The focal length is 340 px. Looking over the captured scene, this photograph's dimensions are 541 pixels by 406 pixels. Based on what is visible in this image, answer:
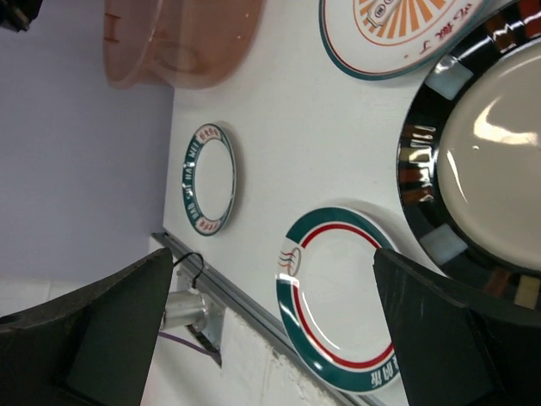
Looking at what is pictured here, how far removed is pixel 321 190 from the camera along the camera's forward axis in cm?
40.7

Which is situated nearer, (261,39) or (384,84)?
(384,84)

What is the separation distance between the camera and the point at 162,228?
2.890 feet

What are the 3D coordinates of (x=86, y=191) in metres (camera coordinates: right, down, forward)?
(-0.410, -0.026, 0.756)

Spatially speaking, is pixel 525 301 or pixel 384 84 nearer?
pixel 525 301

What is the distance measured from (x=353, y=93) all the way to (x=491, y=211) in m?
0.186

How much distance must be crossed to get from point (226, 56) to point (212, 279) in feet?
1.268

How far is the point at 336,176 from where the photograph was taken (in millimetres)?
387

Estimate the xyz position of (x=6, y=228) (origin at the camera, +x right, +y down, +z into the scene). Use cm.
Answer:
(-53.6, 5.2, 68.8)

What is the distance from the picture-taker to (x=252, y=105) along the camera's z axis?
1.714 feet

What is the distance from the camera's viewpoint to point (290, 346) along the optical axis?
0.456 metres

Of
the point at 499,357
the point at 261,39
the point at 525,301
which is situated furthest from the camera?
the point at 261,39

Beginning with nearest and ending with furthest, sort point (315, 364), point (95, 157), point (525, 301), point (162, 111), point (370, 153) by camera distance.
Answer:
1. point (525, 301)
2. point (370, 153)
3. point (315, 364)
4. point (95, 157)
5. point (162, 111)

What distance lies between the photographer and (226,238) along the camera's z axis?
1.914 ft

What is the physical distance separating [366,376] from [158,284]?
286mm

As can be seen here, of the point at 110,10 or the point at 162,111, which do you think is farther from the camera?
the point at 162,111

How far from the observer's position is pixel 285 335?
463mm

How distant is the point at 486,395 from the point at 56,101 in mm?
814

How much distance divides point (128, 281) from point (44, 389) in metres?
0.040

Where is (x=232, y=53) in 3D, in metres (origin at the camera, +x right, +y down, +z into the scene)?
(-0.059, -0.233, 0.528)

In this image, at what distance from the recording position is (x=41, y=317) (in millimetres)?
76

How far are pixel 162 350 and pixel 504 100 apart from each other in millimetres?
842

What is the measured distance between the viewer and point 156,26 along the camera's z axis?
0.419 meters
